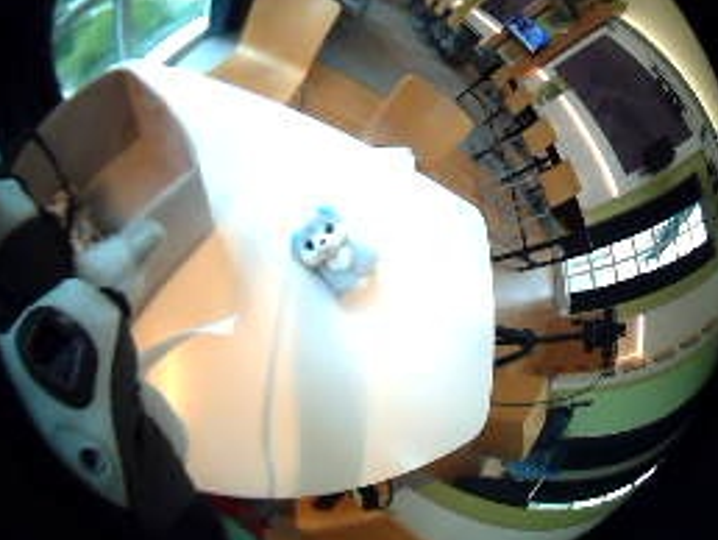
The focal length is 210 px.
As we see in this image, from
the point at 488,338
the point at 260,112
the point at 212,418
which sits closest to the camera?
the point at 212,418

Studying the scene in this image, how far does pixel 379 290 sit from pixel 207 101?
1.728ft

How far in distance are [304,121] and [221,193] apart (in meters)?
0.244

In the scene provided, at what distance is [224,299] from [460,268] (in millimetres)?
522

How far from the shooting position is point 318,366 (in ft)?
1.050

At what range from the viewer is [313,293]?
0.335m

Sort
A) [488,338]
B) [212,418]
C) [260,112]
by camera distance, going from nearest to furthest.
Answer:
1. [212,418]
2. [260,112]
3. [488,338]

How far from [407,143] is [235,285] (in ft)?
2.832

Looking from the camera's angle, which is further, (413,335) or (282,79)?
(282,79)

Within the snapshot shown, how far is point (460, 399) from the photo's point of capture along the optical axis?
450 millimetres

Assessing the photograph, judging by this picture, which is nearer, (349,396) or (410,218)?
(349,396)

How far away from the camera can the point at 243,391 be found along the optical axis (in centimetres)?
25.8

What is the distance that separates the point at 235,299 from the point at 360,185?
31.9 cm

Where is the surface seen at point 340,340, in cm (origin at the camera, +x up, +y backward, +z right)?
(-11.9, -34.4, -3.0)

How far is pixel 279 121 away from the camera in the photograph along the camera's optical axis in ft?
1.147

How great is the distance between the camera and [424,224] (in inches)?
18.95

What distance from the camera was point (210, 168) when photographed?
0.911ft

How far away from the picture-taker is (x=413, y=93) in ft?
1.902

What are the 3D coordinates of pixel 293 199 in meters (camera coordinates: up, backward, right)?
(0.123, -0.344, -0.115)

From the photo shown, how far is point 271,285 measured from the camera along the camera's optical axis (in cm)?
30.7

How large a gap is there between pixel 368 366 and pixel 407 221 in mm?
311

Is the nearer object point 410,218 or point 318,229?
point 318,229

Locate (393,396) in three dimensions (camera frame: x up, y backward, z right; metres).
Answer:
(-0.245, -0.371, 0.067)
